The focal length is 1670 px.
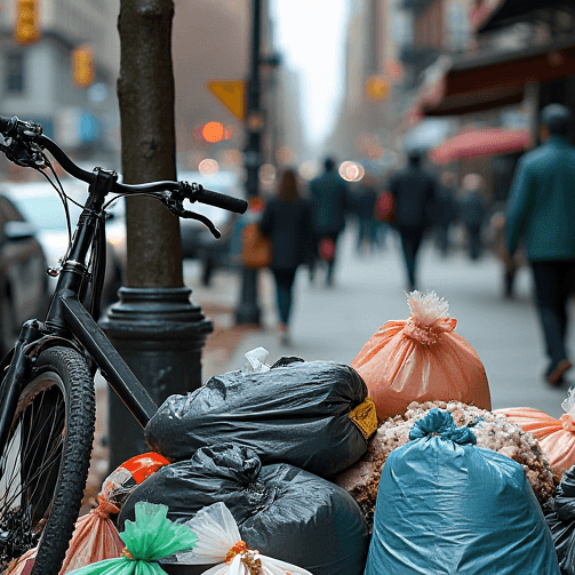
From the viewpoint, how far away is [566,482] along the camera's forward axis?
446 centimetres

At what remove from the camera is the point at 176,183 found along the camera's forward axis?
16.2 ft

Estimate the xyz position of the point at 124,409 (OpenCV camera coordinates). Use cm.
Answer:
(-65, 49, 664)

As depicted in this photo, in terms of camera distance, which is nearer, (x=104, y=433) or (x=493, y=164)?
(x=104, y=433)

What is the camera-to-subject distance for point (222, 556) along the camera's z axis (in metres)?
4.13

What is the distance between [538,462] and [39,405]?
144 centimetres

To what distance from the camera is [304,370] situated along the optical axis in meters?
4.61

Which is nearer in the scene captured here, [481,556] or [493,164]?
[481,556]

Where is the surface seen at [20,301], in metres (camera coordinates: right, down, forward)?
(-2.57, 0.13, 16.03)

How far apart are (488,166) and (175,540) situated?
54.4 meters

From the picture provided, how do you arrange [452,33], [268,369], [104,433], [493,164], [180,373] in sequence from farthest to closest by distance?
[452,33], [493,164], [104,433], [180,373], [268,369]

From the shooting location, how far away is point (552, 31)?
24427 mm

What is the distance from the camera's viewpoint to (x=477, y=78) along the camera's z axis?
2287 cm

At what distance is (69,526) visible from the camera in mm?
4159

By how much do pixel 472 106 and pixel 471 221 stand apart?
7821 mm

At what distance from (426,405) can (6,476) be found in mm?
1282

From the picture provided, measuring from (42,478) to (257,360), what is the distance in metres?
0.69

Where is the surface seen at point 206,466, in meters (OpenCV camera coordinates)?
(-0.22, 0.48, 4.43)

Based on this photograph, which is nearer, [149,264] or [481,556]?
[481,556]

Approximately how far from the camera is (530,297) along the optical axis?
22.6 m

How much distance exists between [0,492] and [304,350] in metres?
10.3

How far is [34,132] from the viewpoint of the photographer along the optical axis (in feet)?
16.0

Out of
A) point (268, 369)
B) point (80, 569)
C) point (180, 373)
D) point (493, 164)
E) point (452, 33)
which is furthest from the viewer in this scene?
point (452, 33)
